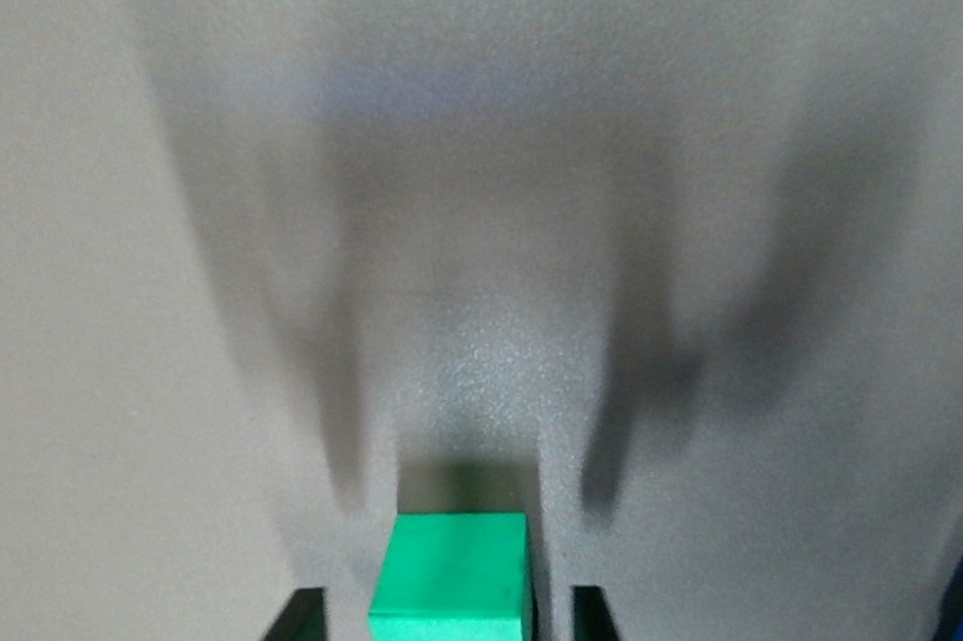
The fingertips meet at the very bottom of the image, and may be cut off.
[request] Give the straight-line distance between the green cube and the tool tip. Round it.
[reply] ~0.02 m
